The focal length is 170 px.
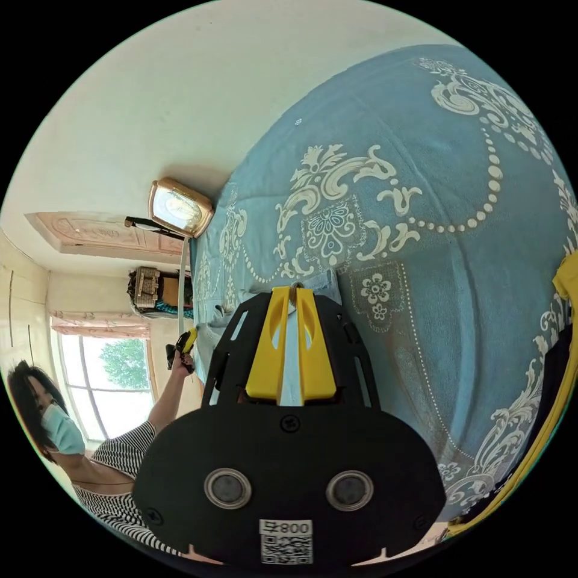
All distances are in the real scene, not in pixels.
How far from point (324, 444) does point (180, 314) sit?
1.234m

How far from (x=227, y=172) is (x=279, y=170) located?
48.8 centimetres

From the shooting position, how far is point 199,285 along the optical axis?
951 millimetres

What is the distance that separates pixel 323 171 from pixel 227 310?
52.1cm

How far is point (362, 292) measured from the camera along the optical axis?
8.79 inches

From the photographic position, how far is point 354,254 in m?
0.235

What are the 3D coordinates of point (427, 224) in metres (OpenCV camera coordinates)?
(0.165, -0.085, 0.155)

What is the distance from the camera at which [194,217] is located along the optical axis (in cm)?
89.4

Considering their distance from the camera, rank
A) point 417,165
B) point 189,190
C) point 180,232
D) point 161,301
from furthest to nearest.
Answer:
point 161,301 > point 180,232 > point 189,190 > point 417,165

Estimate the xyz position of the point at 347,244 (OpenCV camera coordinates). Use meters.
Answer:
(0.085, -0.077, 0.246)

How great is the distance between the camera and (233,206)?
609 mm

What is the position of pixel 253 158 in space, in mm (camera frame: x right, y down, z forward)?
(-145, -519, 514)

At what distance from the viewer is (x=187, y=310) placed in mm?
2431

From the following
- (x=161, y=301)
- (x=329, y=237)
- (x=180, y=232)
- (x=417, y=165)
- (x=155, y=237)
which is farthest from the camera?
(x=161, y=301)

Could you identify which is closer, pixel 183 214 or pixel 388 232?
pixel 388 232

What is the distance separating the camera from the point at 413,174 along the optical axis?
16.0cm

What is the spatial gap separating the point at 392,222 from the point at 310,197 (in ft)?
0.577

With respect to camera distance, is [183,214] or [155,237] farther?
[155,237]

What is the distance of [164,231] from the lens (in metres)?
1.120

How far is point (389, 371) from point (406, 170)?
276mm

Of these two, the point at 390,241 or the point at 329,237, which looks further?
the point at 329,237

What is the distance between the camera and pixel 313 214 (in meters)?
0.299

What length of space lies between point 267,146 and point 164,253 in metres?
2.141
